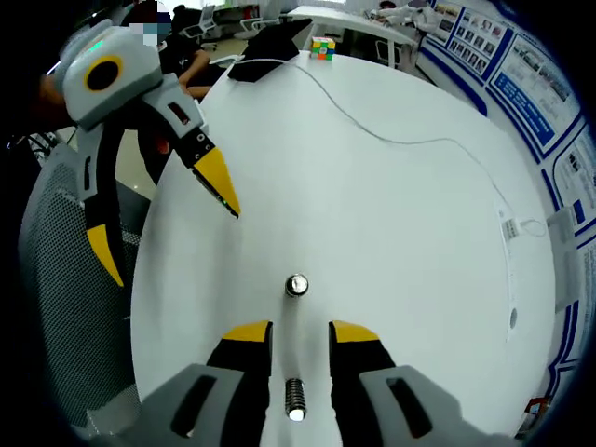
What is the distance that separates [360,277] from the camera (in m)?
0.184

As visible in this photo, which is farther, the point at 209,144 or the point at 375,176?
the point at 375,176

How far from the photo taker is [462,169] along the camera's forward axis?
25.8 cm

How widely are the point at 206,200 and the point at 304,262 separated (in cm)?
12.9

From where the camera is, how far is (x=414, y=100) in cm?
32.6

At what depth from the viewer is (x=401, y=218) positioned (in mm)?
210

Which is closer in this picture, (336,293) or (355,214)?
(336,293)

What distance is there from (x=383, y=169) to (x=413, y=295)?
0.524 ft

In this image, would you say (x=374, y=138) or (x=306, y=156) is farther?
(x=374, y=138)

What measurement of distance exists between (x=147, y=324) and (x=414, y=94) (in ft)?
2.161

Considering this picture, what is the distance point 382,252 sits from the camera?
194 mm

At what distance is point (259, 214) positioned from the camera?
19.9 centimetres

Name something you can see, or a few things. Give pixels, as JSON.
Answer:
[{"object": "small colour cube", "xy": [323, 48]}]

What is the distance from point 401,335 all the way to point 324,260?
118mm

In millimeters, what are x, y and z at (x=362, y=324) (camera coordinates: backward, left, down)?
(-168, -59, 92)

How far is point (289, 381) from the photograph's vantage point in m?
0.141

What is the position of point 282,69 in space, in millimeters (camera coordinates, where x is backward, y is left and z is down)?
(-324, 41, -352)

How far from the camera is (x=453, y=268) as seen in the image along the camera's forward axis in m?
0.192
